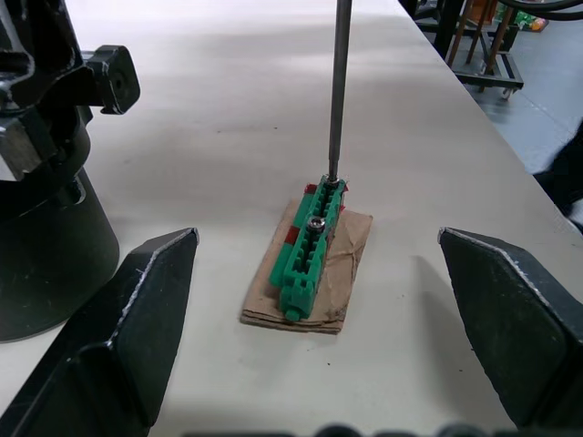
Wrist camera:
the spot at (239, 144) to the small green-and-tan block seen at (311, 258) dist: 8 centimeters
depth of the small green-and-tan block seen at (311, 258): 10 centimeters
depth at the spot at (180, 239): 9 centimeters
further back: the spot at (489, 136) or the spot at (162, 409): the spot at (489, 136)
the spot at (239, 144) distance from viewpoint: 16 centimeters
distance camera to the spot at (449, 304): 10 centimeters
